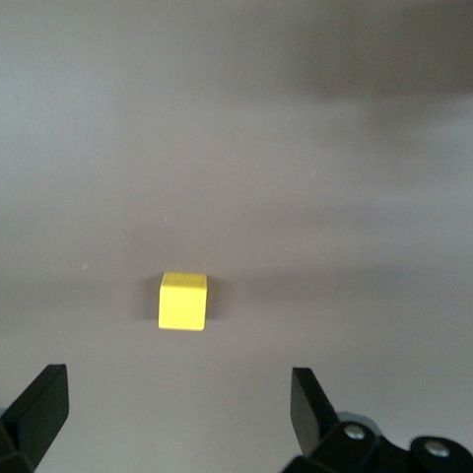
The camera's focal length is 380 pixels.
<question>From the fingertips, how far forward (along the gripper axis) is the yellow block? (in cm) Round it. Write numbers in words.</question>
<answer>twenty-four centimetres</answer>
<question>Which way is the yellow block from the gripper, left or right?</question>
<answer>left</answer>
